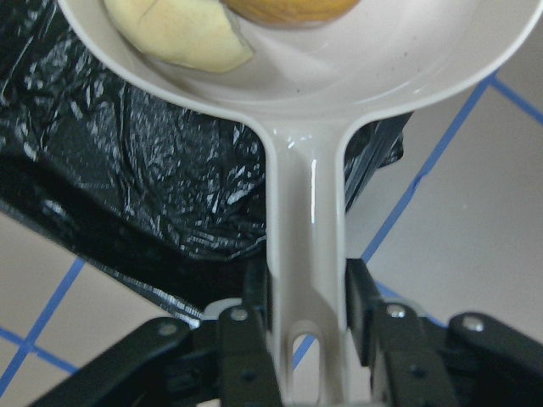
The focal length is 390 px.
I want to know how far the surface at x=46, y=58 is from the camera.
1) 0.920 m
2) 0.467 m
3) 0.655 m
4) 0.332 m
4
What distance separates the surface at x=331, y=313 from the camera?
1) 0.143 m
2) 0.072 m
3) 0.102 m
1
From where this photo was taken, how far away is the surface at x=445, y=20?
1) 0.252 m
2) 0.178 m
2
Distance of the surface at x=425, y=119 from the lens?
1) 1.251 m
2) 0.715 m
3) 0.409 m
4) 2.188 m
3
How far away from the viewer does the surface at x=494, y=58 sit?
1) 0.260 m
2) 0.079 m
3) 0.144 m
3
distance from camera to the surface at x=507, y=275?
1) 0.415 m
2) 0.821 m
1
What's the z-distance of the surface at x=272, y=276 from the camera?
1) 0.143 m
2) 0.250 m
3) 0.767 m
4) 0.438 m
1
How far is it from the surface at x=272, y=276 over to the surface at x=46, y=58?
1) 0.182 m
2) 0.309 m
2
